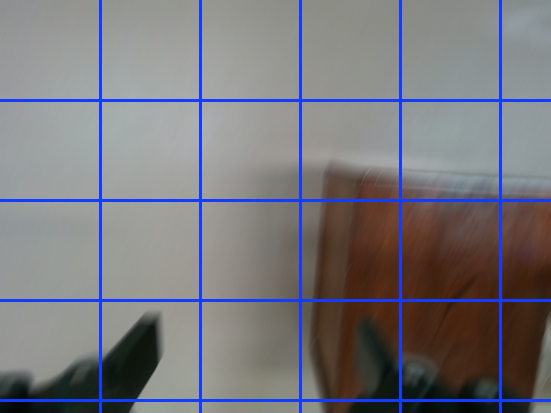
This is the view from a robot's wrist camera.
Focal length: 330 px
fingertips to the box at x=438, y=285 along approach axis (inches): 9.1
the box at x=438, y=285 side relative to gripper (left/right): right
